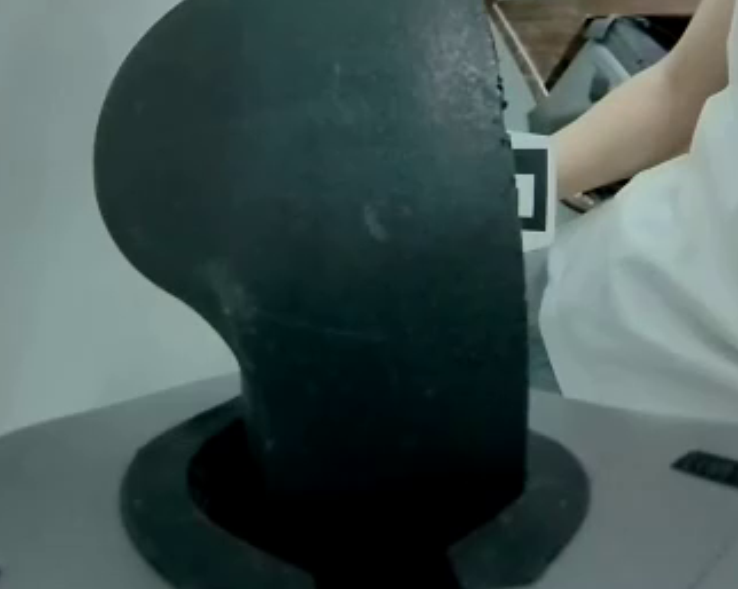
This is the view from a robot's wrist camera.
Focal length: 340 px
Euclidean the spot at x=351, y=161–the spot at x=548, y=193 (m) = 0.178
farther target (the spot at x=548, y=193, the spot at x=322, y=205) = spot at x=548, y=193
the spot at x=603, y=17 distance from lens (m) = 1.095
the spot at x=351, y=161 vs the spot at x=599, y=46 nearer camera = spot at x=351, y=161
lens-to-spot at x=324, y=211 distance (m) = 0.050
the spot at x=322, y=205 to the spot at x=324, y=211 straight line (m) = 0.001
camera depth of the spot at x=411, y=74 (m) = 0.045
